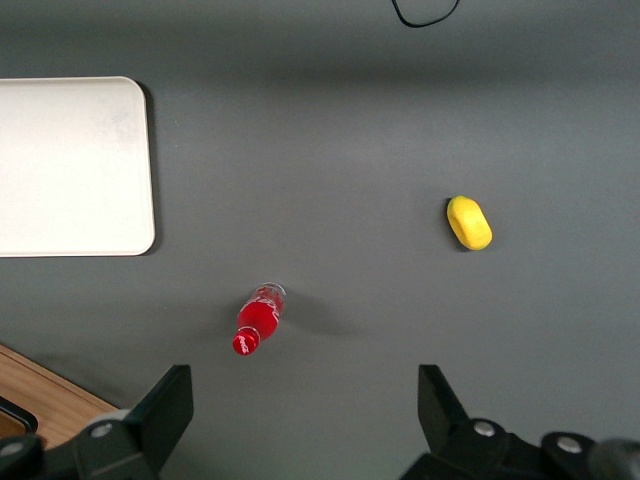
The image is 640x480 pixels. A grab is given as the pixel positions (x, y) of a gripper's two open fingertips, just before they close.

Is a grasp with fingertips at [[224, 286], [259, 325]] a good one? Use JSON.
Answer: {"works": false, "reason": "finger_hits_object"}

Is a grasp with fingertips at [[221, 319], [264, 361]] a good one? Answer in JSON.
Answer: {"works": true}

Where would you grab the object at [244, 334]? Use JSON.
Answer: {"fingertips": [[231, 325], [267, 343]]}

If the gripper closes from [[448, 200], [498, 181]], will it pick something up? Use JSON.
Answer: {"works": false, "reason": "slips"}

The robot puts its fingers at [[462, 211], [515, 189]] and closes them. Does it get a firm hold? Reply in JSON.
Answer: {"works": false, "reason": "finger_hits_object"}

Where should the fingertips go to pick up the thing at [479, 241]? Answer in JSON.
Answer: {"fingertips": [[453, 248], [479, 198]]}

